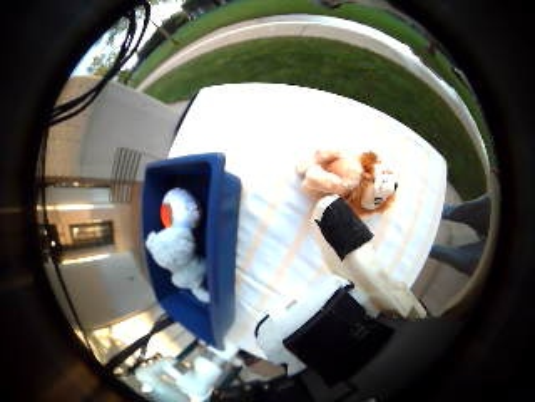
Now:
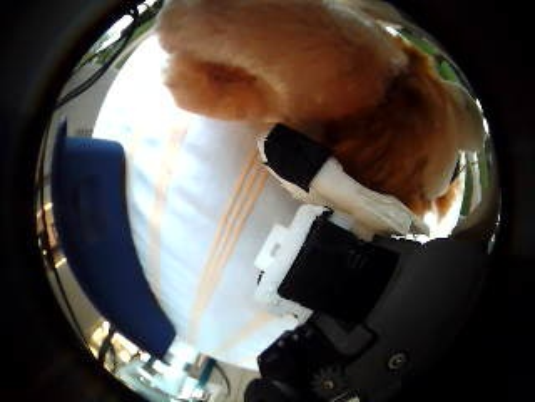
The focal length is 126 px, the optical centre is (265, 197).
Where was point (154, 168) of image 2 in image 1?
[270, 193]
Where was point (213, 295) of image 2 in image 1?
[294, 259]
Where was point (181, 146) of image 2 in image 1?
[287, 185]
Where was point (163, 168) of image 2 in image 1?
[276, 193]
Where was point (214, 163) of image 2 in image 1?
[304, 193]
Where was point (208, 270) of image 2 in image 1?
[296, 241]
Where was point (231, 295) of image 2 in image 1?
[305, 256]
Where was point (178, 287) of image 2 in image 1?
[268, 261]
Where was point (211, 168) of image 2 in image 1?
[303, 194]
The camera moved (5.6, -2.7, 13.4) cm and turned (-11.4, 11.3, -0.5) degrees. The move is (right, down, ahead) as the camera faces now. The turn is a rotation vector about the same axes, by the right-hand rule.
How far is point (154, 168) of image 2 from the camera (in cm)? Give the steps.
Match in image 1: (270, 193)
Lens distortion: too large to triangulate
Depth by eye ≈ 8.1 cm
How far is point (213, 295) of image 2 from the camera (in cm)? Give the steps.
Match in image 1: (294, 259)
Lens distortion: too large to triangulate
Depth by eye ≈ 9.5 cm
